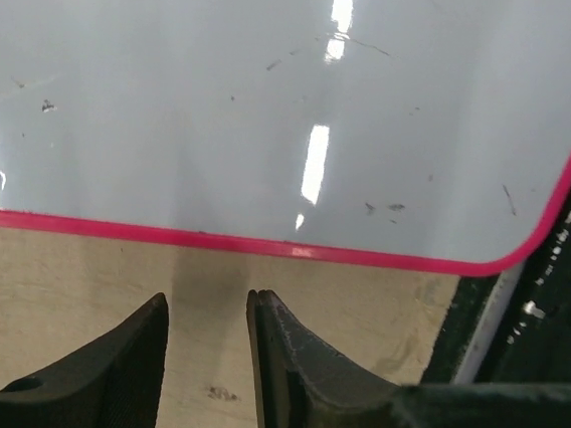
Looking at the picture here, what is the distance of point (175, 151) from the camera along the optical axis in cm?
13.4

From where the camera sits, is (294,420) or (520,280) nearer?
(294,420)

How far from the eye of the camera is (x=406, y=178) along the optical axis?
0.517 ft

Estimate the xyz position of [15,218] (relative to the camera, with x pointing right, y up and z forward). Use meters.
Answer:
(-0.086, -0.001, 0.129)

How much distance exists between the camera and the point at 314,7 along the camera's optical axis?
0.423ft

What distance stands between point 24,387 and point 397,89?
0.131 metres

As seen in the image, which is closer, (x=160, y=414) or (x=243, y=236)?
(x=243, y=236)

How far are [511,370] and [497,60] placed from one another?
0.141 m

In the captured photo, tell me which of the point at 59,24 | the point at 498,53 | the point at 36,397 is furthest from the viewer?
the point at 498,53

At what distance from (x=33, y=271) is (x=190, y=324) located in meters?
0.059

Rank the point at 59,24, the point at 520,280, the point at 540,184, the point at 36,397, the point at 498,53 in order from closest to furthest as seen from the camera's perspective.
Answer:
the point at 36,397 → the point at 59,24 → the point at 498,53 → the point at 540,184 → the point at 520,280

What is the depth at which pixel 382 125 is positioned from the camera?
0.148 m

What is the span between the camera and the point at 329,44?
0.134m

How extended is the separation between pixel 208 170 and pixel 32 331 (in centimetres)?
8.7

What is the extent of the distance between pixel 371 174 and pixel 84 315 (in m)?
0.114

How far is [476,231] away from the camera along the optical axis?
17.3 centimetres

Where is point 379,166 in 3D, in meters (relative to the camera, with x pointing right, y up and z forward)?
(0.032, 0.016, 0.153)

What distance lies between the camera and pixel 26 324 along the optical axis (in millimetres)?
144

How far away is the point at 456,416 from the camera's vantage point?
0.033 meters

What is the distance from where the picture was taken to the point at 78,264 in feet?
0.460

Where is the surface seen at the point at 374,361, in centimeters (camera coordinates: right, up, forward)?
(3.8, -6.4, 19.0)

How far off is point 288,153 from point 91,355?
0.282ft

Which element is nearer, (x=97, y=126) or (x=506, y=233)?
(x=97, y=126)
